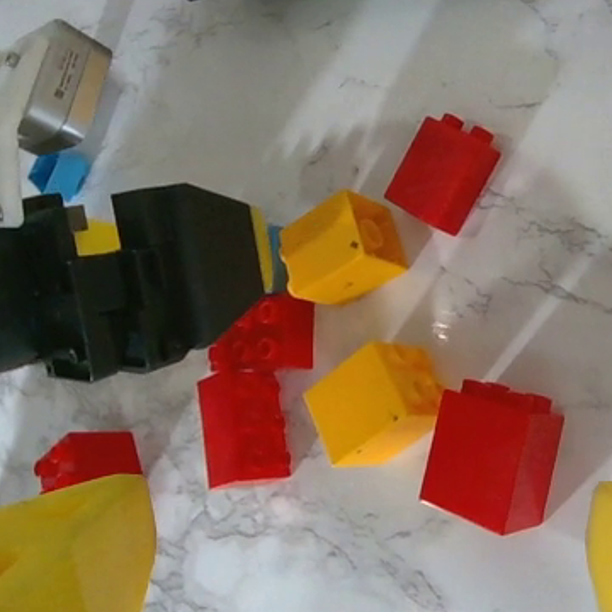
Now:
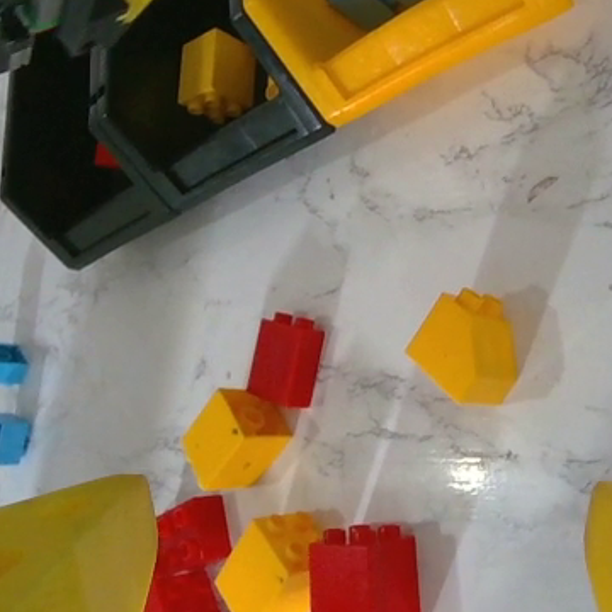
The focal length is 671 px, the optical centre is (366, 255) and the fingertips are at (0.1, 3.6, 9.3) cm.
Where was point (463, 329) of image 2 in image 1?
out of view
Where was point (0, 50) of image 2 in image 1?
out of view
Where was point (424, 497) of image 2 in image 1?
[590, 376]
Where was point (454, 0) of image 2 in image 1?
out of view
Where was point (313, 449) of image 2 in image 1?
[451, 283]
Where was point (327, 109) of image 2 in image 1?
out of view
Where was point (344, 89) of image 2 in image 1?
out of view
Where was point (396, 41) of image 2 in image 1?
out of view
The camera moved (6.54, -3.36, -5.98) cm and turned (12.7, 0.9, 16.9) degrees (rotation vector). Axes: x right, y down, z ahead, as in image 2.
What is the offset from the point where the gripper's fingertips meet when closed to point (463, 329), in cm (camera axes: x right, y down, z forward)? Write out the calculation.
Same point in image 1: out of view, so can't triangulate
Depth ≈ 24.4 cm
Right of the camera = (x - centre x) × depth / focal length = (463 - 366) × 24.4 / 671 = 3.5 cm
Down from the camera = (y - centre y) × depth / focal length = (329 - 255) × 24.4 / 671 = 2.7 cm
From the fingertips = (right, down, depth) - fingertips = (3.5, 2.7, 24.4) - (0.1, 3.6, 9.3) = (3.4, -0.9, 15.1) cm
Between the fingers? no
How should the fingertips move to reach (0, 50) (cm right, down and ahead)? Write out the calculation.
Same point in image 1: out of view, so can't triangulate
Depth ≈ 17.5 cm
Right of the camera = (x - centre x) × depth / focal length = (0 - 366) × 17.5 / 671 = -9.5 cm
Down from the camera = (y - centre y) × depth / focal length = (50 - 255) × 17.5 / 671 = -5.3 cm
From the fingertips = (right, down, depth) - fingertips = (-9.5, -5.3, 17.5) - (0.1, 3.6, 9.3) = (-9.6, -8.9, 8.2) cm
Between the fingers? no
